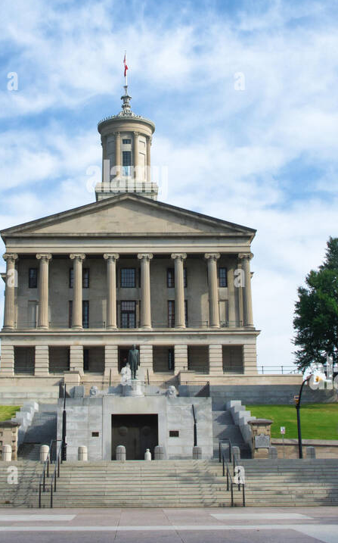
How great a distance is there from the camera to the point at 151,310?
258 ft

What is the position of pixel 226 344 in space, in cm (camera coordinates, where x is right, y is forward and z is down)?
(535, 7548, 677)

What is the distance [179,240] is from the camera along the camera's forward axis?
254ft

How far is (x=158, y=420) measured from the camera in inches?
1813

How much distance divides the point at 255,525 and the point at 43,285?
186 feet

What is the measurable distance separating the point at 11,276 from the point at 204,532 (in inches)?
2299

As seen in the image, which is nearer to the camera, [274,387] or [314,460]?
[314,460]

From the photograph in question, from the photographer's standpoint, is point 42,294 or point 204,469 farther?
point 42,294

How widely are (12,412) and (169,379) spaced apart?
730 inches

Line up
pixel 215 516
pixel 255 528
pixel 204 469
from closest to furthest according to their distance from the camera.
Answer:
pixel 255 528 < pixel 215 516 < pixel 204 469

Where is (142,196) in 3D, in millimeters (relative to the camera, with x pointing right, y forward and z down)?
(-2625, 78208, -7395)

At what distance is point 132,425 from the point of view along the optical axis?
157 ft

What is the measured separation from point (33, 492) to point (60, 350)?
46.3m

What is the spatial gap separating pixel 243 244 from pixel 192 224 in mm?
5356

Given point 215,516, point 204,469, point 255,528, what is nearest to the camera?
point 255,528

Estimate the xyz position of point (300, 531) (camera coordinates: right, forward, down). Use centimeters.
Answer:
(293, 1846, 580)

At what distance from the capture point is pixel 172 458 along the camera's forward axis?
142 feet

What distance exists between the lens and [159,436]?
45.1m

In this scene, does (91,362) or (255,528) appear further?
(91,362)

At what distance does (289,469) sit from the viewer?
33.3m

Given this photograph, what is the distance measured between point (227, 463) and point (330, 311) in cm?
4747

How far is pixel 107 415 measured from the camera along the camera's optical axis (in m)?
45.6

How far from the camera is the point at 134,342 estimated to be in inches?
2939
